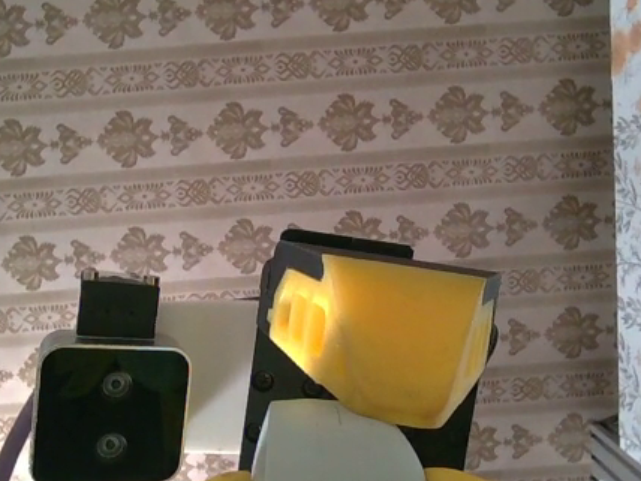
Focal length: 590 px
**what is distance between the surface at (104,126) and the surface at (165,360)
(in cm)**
62.9 centimetres

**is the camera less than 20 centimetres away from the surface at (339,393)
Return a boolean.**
True

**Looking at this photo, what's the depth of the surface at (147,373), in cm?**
16.6 centimetres

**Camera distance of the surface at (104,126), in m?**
0.731 metres

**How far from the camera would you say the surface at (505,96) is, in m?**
0.724 metres

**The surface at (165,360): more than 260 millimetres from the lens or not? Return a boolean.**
False

